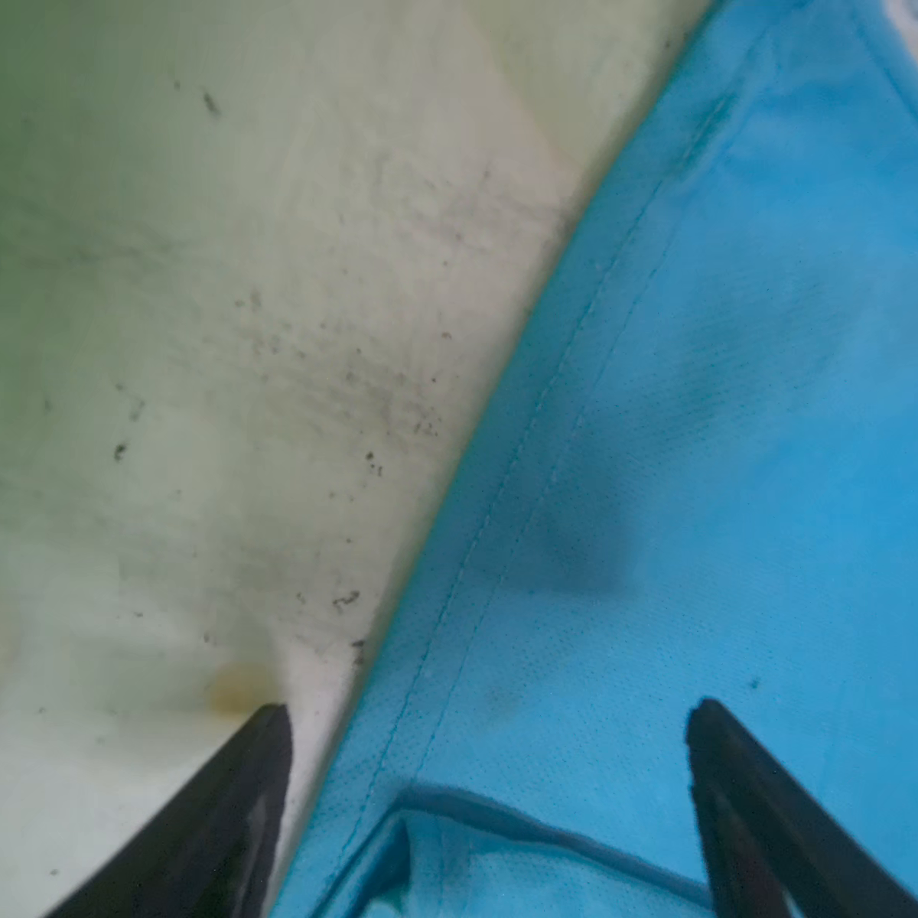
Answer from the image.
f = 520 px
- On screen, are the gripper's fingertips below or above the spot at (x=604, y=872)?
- Above.
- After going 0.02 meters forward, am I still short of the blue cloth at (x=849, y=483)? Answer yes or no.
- Yes.
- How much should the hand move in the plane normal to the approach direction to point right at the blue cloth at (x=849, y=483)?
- Right 8.5 centimeters / up 2.6 centimeters.
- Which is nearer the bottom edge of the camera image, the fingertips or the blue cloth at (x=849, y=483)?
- The fingertips.
